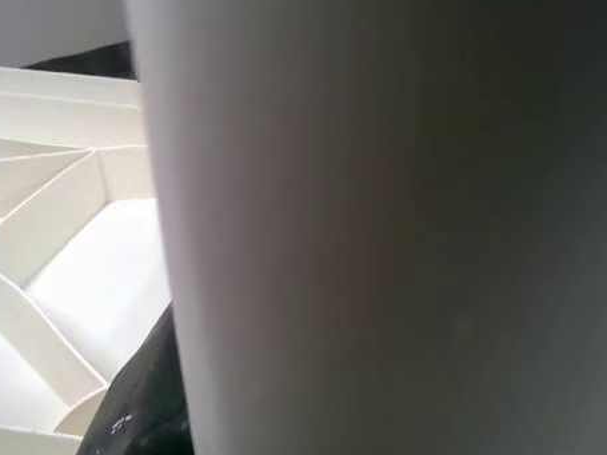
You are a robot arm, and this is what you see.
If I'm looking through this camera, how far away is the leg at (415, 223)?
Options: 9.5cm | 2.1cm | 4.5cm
4.5cm
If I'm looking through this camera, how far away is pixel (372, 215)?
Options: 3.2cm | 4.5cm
4.5cm
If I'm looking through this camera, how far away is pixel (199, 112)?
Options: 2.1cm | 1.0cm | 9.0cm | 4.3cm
4.3cm
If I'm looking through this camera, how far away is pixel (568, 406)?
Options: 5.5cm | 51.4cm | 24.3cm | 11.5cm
5.5cm
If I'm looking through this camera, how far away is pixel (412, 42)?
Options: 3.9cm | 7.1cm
3.9cm
